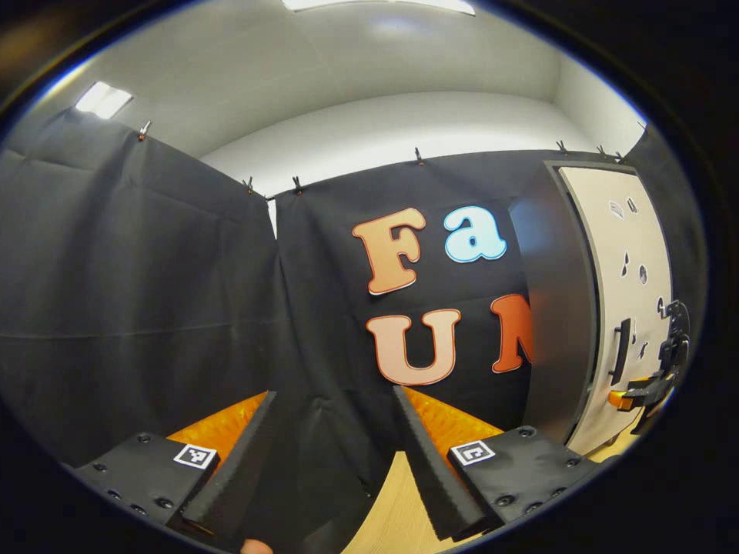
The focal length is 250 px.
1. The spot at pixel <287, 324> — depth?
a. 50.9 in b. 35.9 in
b
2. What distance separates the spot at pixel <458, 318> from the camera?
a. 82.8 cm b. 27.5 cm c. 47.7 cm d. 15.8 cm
a
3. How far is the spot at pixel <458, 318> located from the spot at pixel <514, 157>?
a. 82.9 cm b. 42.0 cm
a
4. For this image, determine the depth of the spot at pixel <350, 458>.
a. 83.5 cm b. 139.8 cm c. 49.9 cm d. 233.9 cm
a
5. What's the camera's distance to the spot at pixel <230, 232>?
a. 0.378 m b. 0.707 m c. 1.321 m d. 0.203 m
b
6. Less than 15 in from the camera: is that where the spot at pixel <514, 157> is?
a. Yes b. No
b
